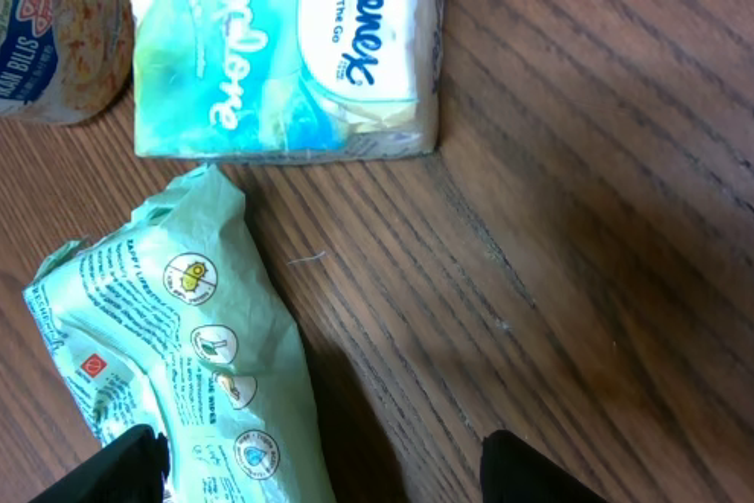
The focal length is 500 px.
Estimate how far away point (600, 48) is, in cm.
10.6
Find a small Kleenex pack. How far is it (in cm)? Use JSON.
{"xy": [282, 81], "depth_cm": 10.6}
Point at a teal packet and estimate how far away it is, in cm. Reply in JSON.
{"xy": [166, 325], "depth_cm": 13.1}
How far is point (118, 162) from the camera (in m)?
0.17
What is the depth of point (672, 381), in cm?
10.6
